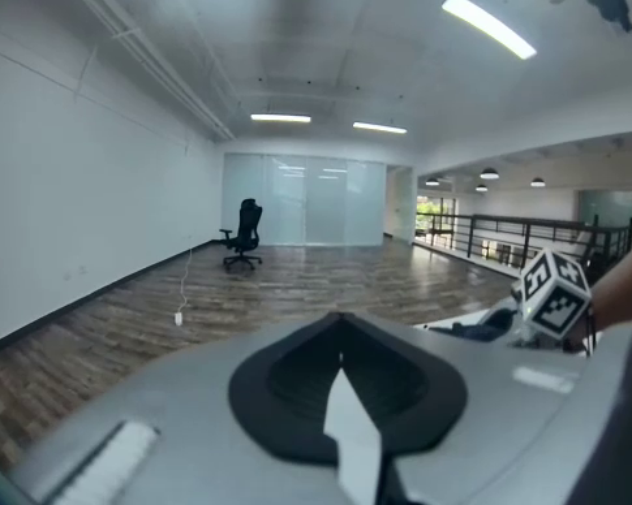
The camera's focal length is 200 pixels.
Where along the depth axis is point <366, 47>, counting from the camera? Approximately 1.92 m
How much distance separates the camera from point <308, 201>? Approximately 4.48 m
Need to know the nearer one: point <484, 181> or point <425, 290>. Point <425, 290>
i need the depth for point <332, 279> Approximately 2.73 m
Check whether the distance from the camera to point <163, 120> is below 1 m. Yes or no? No
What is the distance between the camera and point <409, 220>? Approximately 4.82 m
